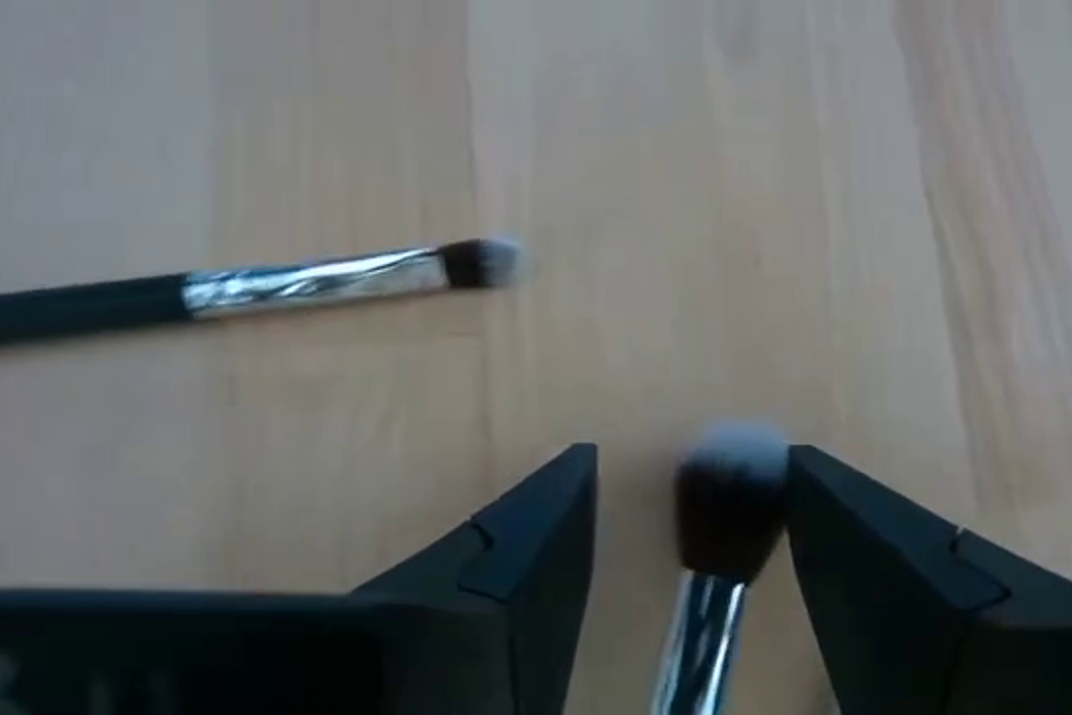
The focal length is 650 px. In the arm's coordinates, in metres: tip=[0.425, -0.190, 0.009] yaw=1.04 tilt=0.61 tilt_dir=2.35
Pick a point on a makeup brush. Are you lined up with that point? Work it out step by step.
Makeup brush: pixel (42, 314)
Spot straight below the gripper: (681, 477)
Offset right in the image ≈ -0.104 m
Offset up in the image ≈ 0.026 m
Image right, in the arm's axes = (cos(yaw), sin(yaw)) = (cos(1.04), sin(1.04)) = (0.506, 0.862)
Image up, in the arm's axes = (-sin(yaw), cos(yaw)) = (-0.862, 0.506)
Move = offset right * image right + offset up * image up = -0.104 * (0.506, 0.862) + 0.026 * (-0.862, 0.506) = (-0.075, -0.076) m
Goal = tip + move = (0.425, -0.190) + (-0.075, -0.076) = (0.350, -0.266) m
Length of the move = sqrt((-0.075)^2 + (-0.076)^2) = 0.107 m
Lined up (within 0.02 m)? 0.107 >= 0.02, so no
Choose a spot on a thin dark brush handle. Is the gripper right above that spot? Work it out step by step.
Thin dark brush handle: pixel (126, 304)
Spot straight below the gripper: (681, 477)
Offset right in the image ≈ -0.093 m
Offset up in the image ≈ 0.028 m
Image right, in the arm's axes = (cos(yaw), sin(yaw)) = (cos(1.04), sin(1.04)) = (0.506, 0.862)
Image up, in the arm's axes = (-sin(yaw), cos(yaw)) = (-0.862, 0.506)
Move = offset right * image right + offset up * image up = -0.093 * (0.506, 0.862) + 0.028 * (-0.862, 0.506) = (-0.071, -0.066) m
Goal = tip + move = (0.425, -0.190) + (-0.071, -0.066) = (0.354, -0.256) m
Length of the move = sqrt((-0.071)^2 + (-0.066)^2) = 0.097 m
Lined up (within 0.02 m)? 0.097 >= 0.02, so no
